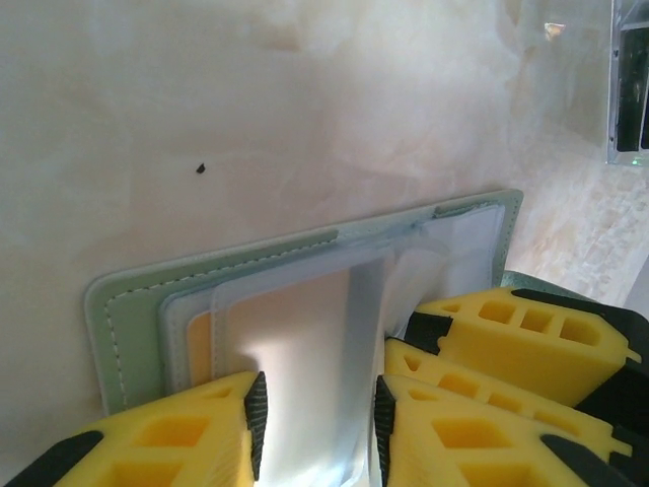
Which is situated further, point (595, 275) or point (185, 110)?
point (595, 275)

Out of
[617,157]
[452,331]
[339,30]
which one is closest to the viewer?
[339,30]

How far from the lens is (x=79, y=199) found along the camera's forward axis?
63 millimetres

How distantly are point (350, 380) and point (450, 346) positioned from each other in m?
0.036

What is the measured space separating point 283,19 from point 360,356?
9.7 cm

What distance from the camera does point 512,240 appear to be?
7.41 inches

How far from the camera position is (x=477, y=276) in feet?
0.529

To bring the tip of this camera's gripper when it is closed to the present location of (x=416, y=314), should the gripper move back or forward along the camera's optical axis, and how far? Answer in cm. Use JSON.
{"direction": "forward", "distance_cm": 4.4}

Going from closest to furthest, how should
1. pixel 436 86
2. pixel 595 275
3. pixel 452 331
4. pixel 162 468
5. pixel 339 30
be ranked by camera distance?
pixel 162 468 → pixel 339 30 → pixel 436 86 → pixel 452 331 → pixel 595 275

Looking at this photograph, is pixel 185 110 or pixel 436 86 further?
pixel 436 86

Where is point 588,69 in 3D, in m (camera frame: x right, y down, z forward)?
(0.118, -0.077, 0.172)

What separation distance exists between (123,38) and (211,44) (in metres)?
0.014

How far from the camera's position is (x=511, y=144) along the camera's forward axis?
5.96 inches

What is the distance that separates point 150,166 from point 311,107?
36 millimetres

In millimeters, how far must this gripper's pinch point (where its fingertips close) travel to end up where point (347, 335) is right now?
28

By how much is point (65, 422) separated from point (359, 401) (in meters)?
0.092

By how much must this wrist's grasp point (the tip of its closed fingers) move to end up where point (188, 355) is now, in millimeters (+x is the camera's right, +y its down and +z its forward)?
(-28, -12, -11)

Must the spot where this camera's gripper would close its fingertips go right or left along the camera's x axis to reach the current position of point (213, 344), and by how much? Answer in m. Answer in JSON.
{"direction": "left", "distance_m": 0.024}

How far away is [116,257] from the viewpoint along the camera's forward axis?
70 mm

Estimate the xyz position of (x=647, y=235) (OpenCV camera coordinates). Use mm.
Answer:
(374, -13, 448)

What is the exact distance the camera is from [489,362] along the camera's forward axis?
0.128 metres

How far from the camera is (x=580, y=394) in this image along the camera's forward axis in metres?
0.115

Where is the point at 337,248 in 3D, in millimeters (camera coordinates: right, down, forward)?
(5, 0, 104)

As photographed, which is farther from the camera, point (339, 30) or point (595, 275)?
point (595, 275)

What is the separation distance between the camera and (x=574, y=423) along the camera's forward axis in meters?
0.093

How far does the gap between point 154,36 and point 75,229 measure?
0.109 feet

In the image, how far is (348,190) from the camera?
103mm
